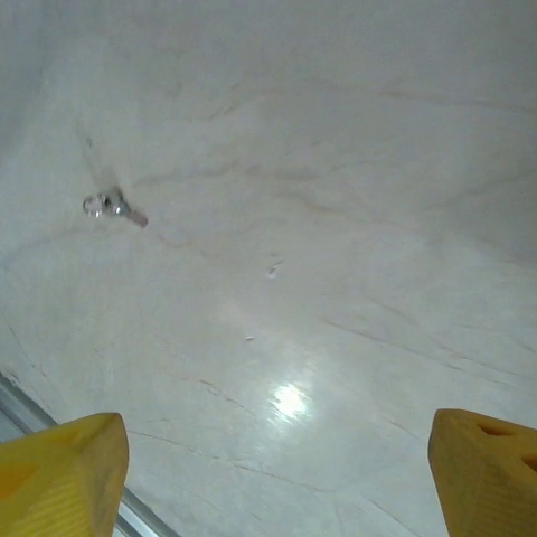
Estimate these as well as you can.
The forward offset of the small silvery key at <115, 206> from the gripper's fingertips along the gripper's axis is 7 inches.
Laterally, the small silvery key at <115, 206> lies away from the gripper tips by 4 inches to the left.
